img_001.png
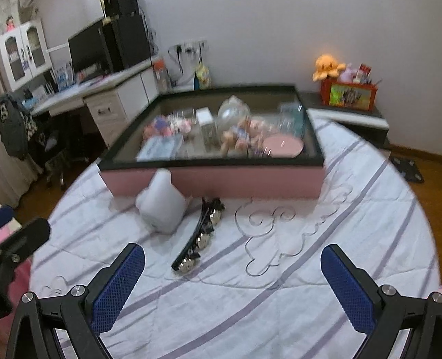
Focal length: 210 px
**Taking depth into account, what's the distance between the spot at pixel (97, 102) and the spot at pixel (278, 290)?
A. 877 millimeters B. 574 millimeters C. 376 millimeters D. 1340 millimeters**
D

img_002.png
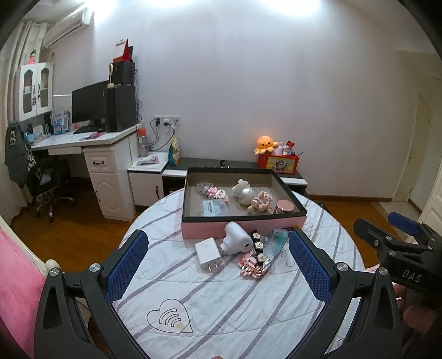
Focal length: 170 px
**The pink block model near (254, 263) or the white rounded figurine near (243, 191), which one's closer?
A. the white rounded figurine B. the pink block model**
B

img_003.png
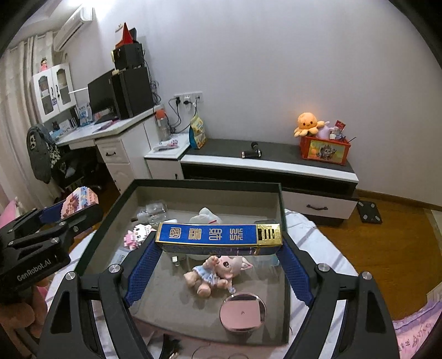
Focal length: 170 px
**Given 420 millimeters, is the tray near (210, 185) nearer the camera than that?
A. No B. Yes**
B

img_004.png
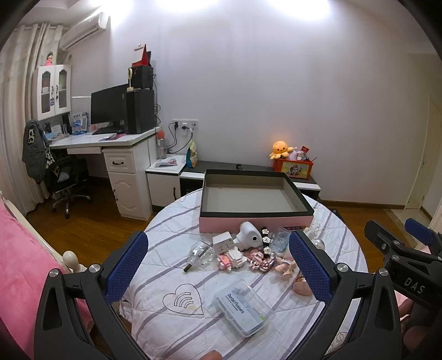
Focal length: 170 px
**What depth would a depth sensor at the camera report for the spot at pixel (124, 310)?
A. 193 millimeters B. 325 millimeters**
A

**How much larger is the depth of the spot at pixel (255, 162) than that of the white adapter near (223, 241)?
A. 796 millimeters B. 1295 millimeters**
B

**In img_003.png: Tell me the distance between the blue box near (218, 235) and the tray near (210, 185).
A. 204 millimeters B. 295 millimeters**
A

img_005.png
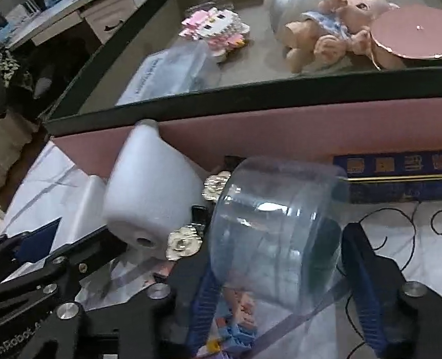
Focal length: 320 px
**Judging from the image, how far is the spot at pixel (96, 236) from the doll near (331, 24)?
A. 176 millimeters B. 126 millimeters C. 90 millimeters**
A

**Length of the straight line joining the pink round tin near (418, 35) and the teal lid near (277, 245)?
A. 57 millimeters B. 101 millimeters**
B

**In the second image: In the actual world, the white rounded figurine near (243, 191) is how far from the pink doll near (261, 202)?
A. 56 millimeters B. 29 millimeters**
A

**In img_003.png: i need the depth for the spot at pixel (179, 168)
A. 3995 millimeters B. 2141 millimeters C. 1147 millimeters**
C

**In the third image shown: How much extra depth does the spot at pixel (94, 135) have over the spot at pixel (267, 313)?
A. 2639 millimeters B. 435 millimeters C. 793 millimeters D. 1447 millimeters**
C

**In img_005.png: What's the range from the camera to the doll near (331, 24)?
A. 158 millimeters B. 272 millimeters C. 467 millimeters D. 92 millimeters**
A

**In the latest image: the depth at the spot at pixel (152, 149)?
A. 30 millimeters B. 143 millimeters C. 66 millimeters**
B

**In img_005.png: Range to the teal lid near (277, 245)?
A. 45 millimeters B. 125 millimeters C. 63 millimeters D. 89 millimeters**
D

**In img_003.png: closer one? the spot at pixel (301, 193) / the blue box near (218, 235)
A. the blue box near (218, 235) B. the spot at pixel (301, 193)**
A

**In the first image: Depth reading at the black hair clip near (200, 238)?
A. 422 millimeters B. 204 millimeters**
B

